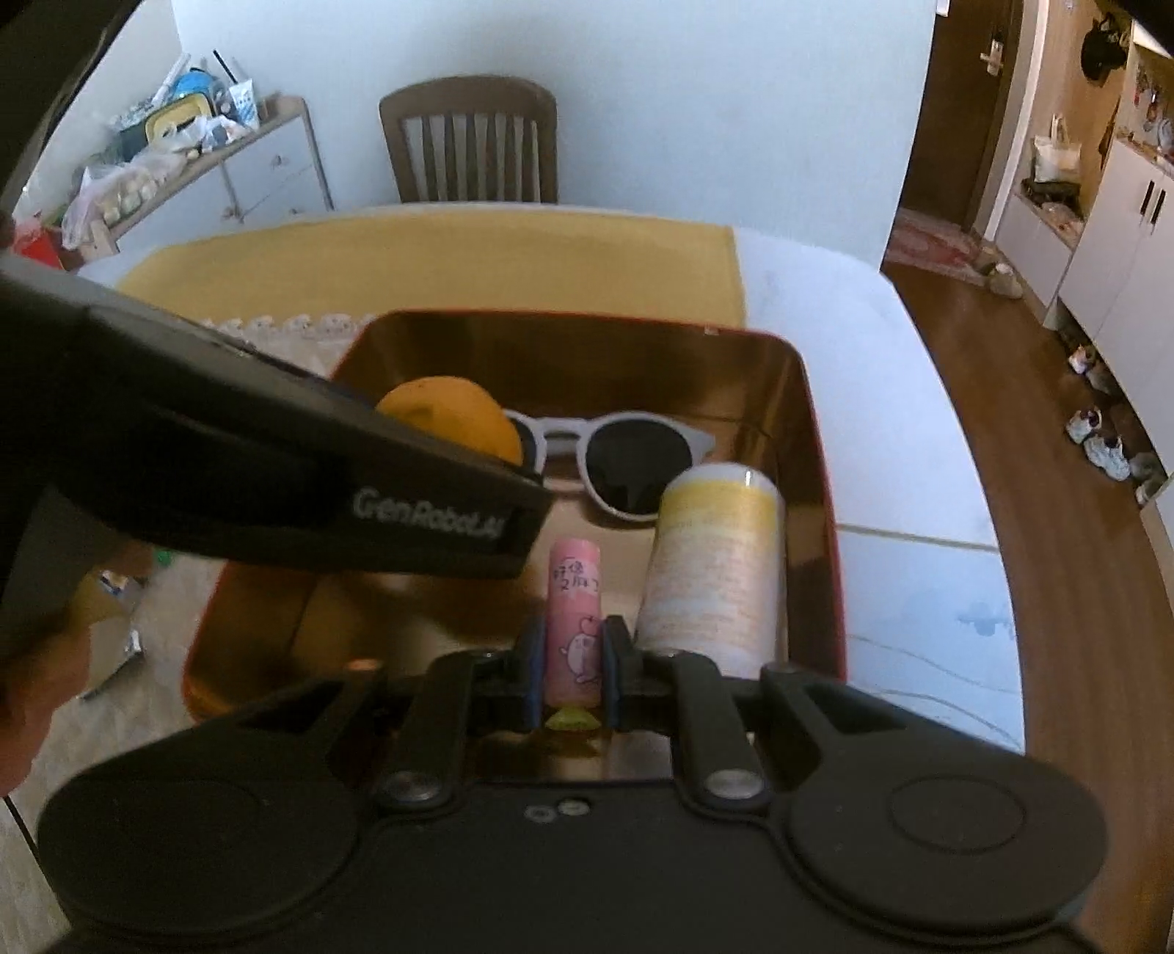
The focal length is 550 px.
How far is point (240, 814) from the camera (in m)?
0.044
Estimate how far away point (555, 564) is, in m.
0.152
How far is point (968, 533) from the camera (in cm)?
21.5
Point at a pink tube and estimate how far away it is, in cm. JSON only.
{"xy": [574, 617], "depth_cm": 13.7}
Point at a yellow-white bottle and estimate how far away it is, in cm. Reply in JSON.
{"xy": [709, 566], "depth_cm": 15.3}
